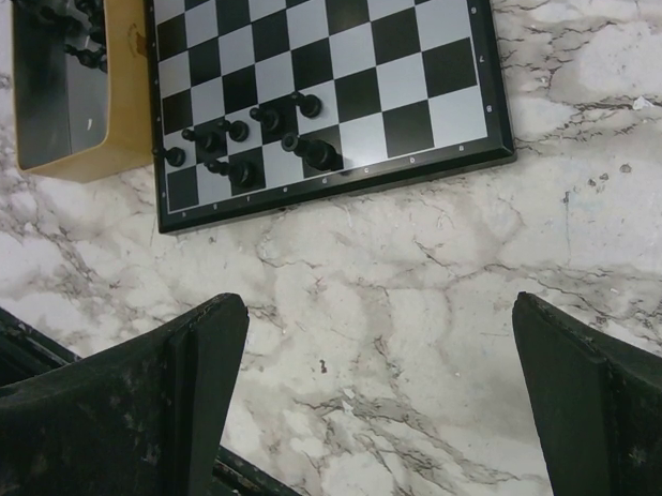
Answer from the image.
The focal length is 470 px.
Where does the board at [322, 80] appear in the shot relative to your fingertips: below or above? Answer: above
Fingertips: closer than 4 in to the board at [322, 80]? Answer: no
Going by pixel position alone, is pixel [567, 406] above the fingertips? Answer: no
